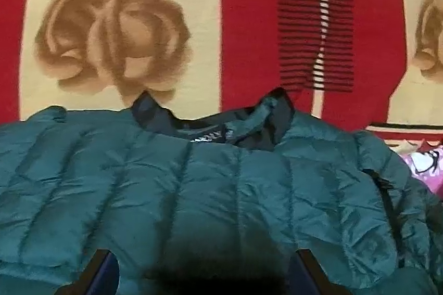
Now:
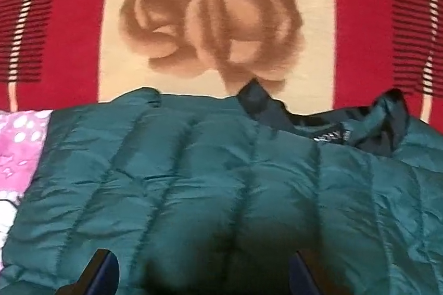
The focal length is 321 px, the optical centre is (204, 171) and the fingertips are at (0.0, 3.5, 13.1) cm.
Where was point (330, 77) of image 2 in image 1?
[217, 83]
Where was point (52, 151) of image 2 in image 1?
out of view
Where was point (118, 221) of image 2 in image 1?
[15, 214]
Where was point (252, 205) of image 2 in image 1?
[119, 197]
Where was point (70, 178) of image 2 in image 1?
out of view
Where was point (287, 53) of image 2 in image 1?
[176, 65]
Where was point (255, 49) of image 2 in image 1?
[147, 64]
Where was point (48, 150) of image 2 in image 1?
out of view
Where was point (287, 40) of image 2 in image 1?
[175, 53]
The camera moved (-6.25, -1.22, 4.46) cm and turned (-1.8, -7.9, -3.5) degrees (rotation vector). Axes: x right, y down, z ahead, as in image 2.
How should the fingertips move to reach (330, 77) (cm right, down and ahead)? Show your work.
Match in image 1: (217, 83)
Lens distortion: too large to triangulate
Depth ≈ 31.3 cm
Right of the camera ≈ 13.4 cm
Down from the camera ≈ -10.0 cm
From the fingertips = (right, down, depth) - fingertips = (13.4, -10.0, 31.3) - (0.0, 3.5, 13.1) = (13.4, -13.5, 18.2) cm
Between the fingers? no
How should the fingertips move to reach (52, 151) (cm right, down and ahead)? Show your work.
Match in image 1: out of view, so can't triangulate
Depth ≈ 23.0 cm
Right of the camera ≈ -11.9 cm
Down from the camera ≈ -1.6 cm
From the fingertips = (right, down, depth) - fingertips = (-11.9, -1.6, 23.0) - (0.0, 3.5, 13.1) = (-11.9, -5.1, 9.9) cm
Between the fingers? no
